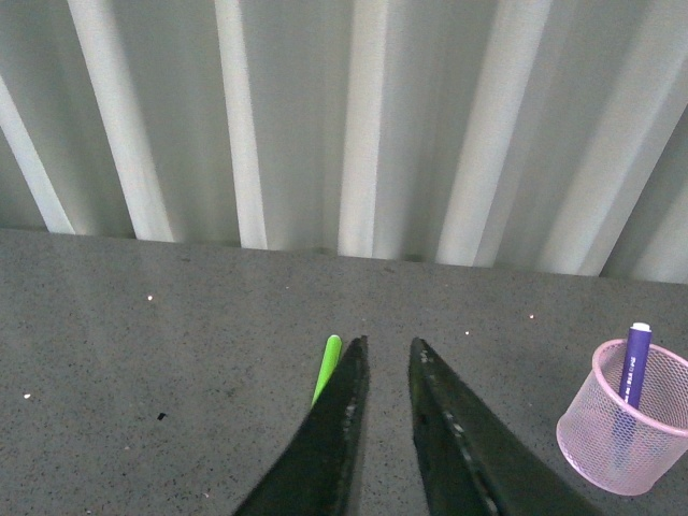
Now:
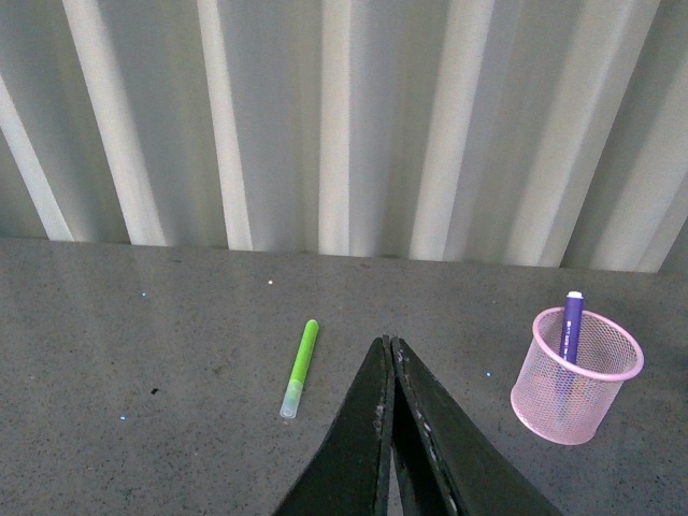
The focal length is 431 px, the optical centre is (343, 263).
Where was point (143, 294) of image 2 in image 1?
[149, 298]
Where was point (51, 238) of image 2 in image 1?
[50, 230]
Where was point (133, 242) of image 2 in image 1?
[139, 237]
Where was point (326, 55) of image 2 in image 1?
[357, 36]
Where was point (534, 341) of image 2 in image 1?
[592, 375]
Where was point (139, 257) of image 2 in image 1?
[144, 254]
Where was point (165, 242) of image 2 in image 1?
[172, 238]
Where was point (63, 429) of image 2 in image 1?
[60, 461]
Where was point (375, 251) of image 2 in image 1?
[400, 253]
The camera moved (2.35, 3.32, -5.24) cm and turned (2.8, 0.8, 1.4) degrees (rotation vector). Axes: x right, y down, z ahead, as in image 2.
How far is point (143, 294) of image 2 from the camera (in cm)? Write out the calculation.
Same point in image 1: (149, 298)
Lens distortion: small
With the camera's turn undone = (149, 298) rotated by (-2.8, -0.8, -1.4) degrees = (142, 324)
Disparity in y = 324 - 294 = 30 px
Pixels from centre = 324 - 263 = 61 px
Depth = (focal length × move down - pixels from centre × move ahead) / disparity = (431 × 3.32 - 61 × (-5.24)) / 30 = (1430.92 - (-319.64)) / 30 = 1750.56 / 30 = 58.4 cm
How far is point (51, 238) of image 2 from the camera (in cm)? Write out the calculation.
Same point in image 1: (50, 230)
Lens distortion: small
With the camera's turn undone = (50, 230) rotated by (-2.8, -0.8, -1.4) degrees = (41, 258)
Disparity in y = 258 - 238 = 20 px
Pixels from centre = 258 - 263 = -5 px
Depth = (focal length × move down - pixels from centre × move ahead) / disparity = (431 × 3.32 - (-5) × (-5.24)) / 20 = (1430.92 - 26.2) / 20 = 1404.72 / 20 = 70.2 cm
